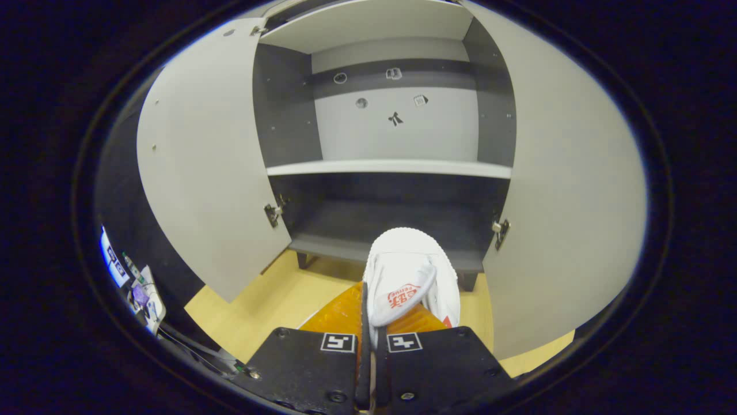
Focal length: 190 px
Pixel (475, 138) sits 41.5 cm from the camera.
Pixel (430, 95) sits 38.4 cm from the camera.
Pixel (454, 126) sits 41.6 cm from the camera.
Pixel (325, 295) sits 40.8 cm from the camera.
